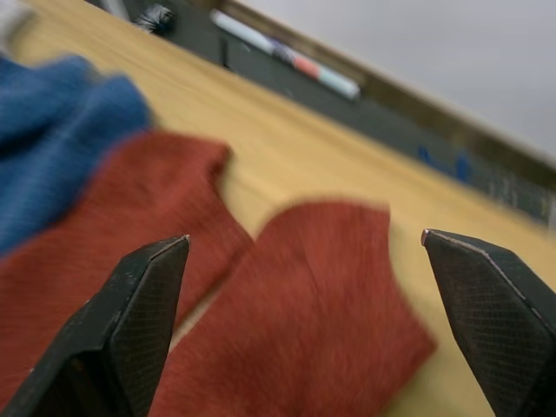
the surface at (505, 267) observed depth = 7 centimeters
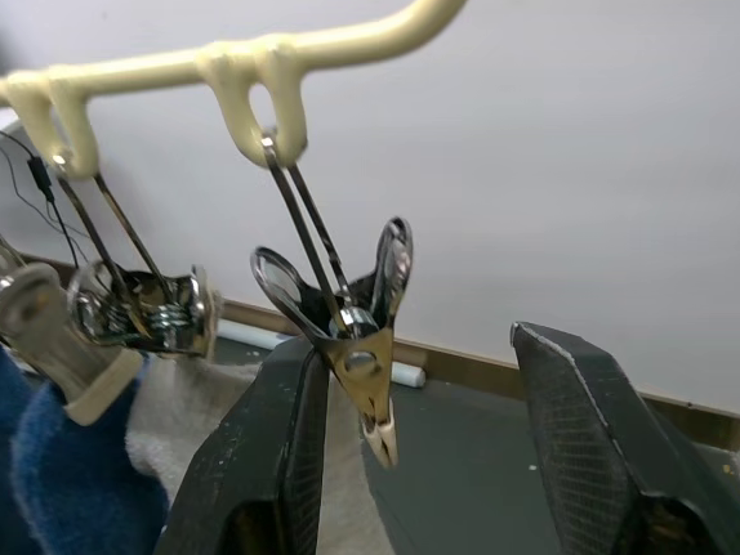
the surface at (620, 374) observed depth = 7 centimeters
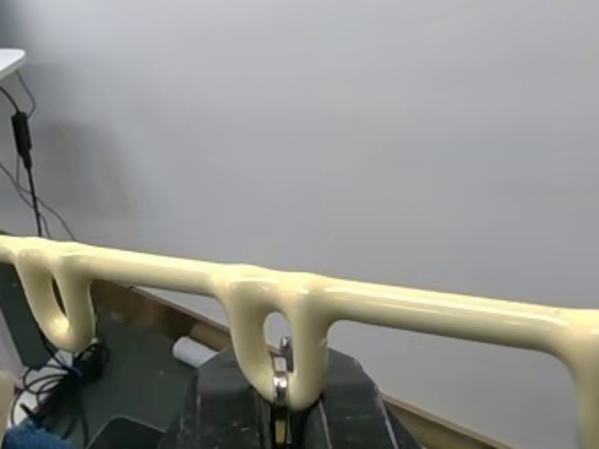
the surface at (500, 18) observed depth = 78 centimeters
